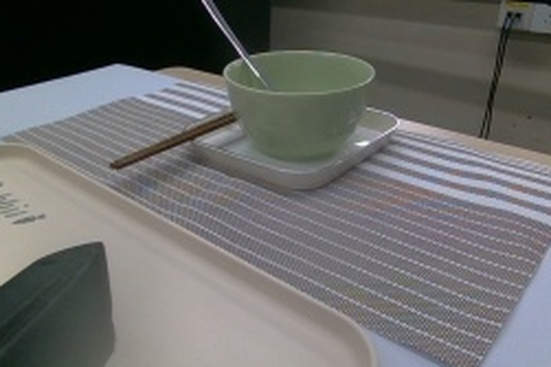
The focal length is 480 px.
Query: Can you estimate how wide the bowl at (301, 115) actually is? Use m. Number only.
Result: 0.10
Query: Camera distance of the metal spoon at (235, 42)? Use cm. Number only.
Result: 42
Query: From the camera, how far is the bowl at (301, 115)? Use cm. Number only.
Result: 34
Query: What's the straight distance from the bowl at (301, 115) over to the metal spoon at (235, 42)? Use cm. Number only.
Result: 13
